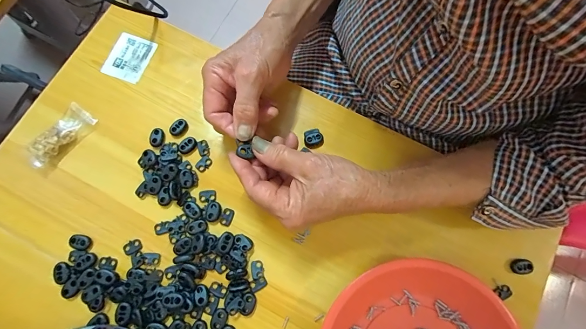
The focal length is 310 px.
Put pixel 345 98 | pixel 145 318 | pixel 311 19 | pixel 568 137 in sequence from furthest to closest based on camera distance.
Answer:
pixel 345 98 > pixel 311 19 > pixel 145 318 > pixel 568 137

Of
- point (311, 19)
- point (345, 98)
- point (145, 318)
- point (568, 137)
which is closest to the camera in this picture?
point (568, 137)

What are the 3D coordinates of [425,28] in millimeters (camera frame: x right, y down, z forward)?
(117, -120, 269)

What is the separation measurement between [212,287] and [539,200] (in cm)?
32.0

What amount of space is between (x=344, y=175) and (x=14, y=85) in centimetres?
102.9

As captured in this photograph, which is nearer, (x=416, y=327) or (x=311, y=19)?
(x=416, y=327)

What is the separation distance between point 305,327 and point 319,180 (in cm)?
15.7

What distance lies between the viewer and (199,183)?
1.111 ft

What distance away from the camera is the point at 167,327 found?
30.1cm

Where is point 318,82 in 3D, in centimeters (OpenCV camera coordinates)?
(3.3, -10.6, 39.6)

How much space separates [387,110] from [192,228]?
9.64 inches

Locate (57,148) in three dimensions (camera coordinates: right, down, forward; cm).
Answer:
(-26.0, -1.8, 33.7)

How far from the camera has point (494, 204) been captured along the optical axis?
278mm

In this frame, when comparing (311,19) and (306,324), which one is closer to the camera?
(306,324)

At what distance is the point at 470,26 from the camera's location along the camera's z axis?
19.2cm

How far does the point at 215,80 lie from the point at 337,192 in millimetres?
156

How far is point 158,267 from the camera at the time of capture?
1.036ft

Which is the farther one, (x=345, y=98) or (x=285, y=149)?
(x=345, y=98)

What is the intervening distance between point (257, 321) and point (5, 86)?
3.158 ft

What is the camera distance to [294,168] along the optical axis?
26.9 cm

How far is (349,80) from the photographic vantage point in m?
0.369

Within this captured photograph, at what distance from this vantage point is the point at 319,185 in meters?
0.257

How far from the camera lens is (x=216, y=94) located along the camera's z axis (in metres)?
0.294
